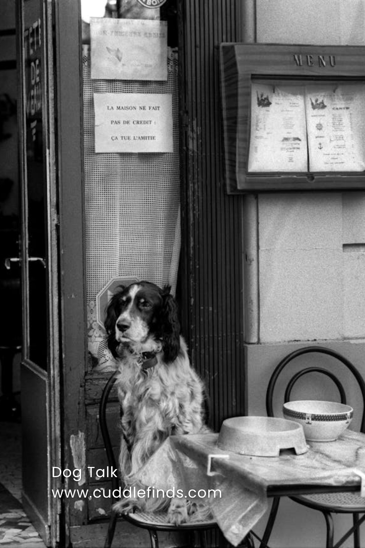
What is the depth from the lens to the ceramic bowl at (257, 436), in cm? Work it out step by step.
Edge pixels: (217, 437), (305, 437)
Real size across the view ≈ 31.9 cm
Size in pixels = 305 - 217 = 88 px
Focal length ≈ 850 px
Depth = focal length * real size / size in pixels = 850 * 31.9 / 88 = 308.1 cm
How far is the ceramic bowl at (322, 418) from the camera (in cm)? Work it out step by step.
Edge pixels: (282, 413), (353, 413)
Real size across the view ≈ 28.3 cm
Size in pixels = 353 - 282 = 71 px
Depth = focal length * real size / size in pixels = 850 * 28.3 / 71 = 338.8 cm
